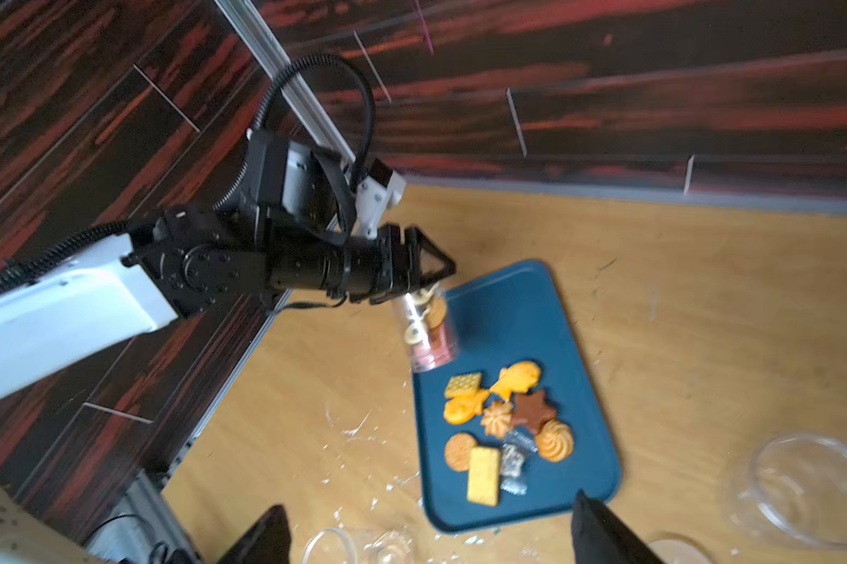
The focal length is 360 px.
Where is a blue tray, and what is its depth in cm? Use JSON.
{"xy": [507, 312], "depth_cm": 50.7}
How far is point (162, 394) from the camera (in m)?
0.69
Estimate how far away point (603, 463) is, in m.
0.38
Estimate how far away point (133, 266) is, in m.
0.25
